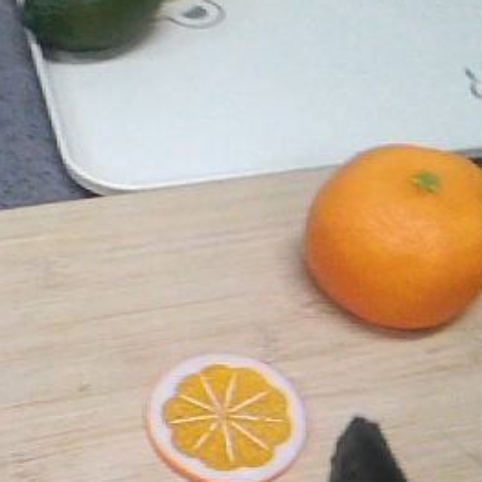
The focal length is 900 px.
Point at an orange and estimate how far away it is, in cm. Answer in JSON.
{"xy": [409, 223], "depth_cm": 32.9}
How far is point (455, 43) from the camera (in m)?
0.528
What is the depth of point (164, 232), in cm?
39.4
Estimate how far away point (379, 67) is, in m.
0.509
